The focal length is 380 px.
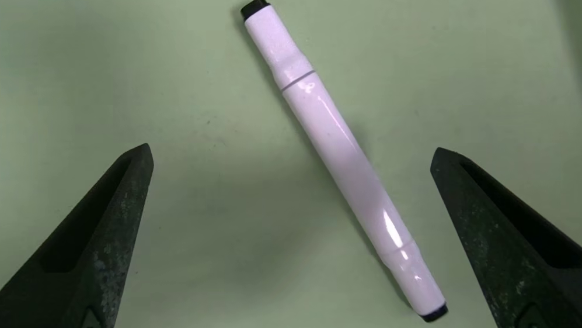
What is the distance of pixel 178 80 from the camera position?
16.0 centimetres

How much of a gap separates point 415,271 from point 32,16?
0.194 meters

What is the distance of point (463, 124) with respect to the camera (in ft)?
0.569

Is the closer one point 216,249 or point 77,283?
point 77,283

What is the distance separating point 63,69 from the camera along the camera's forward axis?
0.507 ft

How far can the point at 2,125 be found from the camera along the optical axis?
153mm

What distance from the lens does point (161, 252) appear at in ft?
0.531

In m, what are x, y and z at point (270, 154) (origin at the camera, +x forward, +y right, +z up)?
(0.165, -0.009, 0.004)

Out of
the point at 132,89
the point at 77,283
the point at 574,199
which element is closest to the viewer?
the point at 77,283

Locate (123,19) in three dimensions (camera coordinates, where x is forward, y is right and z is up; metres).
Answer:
(0.156, -0.072, 0.062)

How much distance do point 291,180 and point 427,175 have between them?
6.1 centimetres

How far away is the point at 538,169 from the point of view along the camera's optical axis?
178 mm

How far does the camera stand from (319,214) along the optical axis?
0.553 feet

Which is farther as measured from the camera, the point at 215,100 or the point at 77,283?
the point at 215,100

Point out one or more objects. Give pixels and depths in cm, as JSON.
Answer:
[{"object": "slim white pen", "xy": [338, 148], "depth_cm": 15.3}, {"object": "green tray", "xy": [35, 73], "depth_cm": 15.3}]

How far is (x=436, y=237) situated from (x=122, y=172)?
13.7cm

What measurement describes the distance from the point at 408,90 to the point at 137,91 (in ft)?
0.389

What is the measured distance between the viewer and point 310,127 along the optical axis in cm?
15.3
